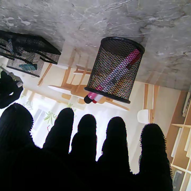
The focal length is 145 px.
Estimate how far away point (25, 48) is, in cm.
41.7
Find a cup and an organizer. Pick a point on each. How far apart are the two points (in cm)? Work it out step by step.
Cup: at (114, 70), depth ~ 25.3 cm
Organizer: at (23, 52), depth ~ 42.6 cm
Offset across the image ~ 24.2 cm
Depth offset = 42.6 - 25.3 = 17.3 cm
Total distance = sqrt(offset across the image**2 + depth offset**2) = sqrt(24.2**2 + 17.3**2) = 29.7 cm
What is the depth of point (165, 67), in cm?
30.3
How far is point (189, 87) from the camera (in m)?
0.390
